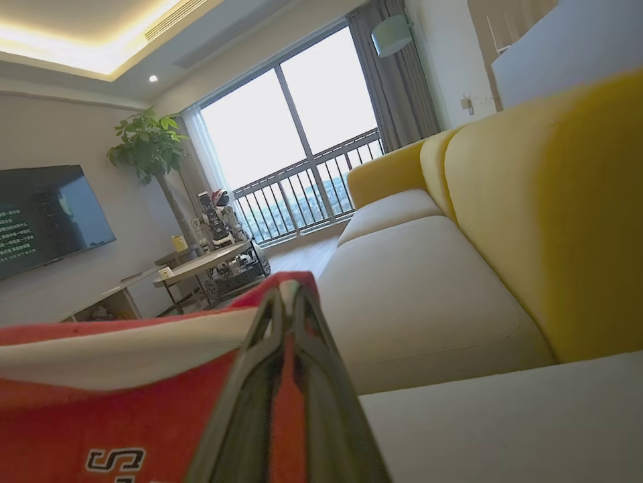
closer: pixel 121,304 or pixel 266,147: pixel 121,304
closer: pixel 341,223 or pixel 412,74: pixel 412,74
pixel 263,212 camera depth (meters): 4.02
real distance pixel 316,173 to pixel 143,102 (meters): 2.20
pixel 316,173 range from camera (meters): 3.76
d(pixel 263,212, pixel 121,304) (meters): 1.99
